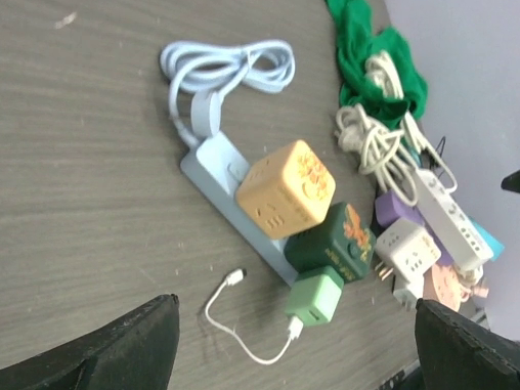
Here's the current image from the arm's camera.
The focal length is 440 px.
Suppose the picture is drawn on a screen starting at its bottom row. Which shows up first, the light green plug or the pale blue power strip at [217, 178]?
A: the pale blue power strip B: the light green plug
=> B
Would a line sliding down from the top of the photo reach the dark green cube at [337, 244] before the pale blue power strip?
A: no B: yes
=> A
Suppose the dark green cube at [337, 244] is pushed on its left side, camera view. Does it slide toward the pale blue power strip?
A: yes B: no
=> B
If the pale blue power strip and the light green plug were swept rightward together in the camera's view, which of the pale blue power strip or the light green plug would be at the back, liable to be bumped from behind?
A: the light green plug B: the pale blue power strip
=> B
